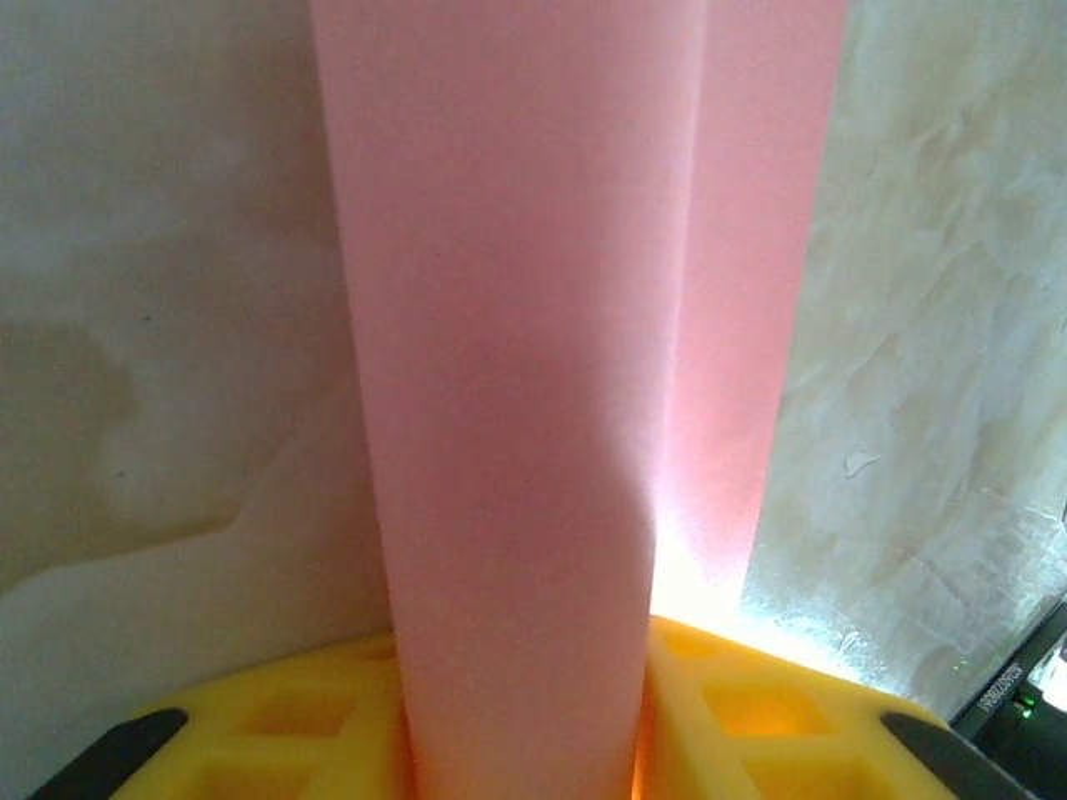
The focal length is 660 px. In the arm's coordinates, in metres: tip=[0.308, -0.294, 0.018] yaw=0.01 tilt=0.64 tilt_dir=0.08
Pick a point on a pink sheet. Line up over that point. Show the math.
Pink sheet: pixel (512, 145)
Where the gripper would land: (504, 621)
Offset right in the picture ≈ -0.016 m
Offset up in the picture ≈ 0.068 m
Picture right, in the arm's axes = (cos(yaw), sin(yaw)) = (cos(0.01), sin(0.01)) = (1.000, 0.010)
Picture up, in the arm's axes = (-sin(yaw), cos(yaw)) = (-0.010, 1.000)
Move = offset right · picture right + offset up · picture up = -0.016 · (1.000, 0.010) + 0.068 · (-0.010, 1.000) = (-0.017, 0.068) m
Goal = tip + move = (0.308, -0.294) + (-0.017, 0.068) = (0.291, -0.226) m
Distance to move = √((-0.017)² + 0.068²) = 0.070 m
Lined up before moving (within 0.02 m)? 0.070 ≥ 0.02, so no
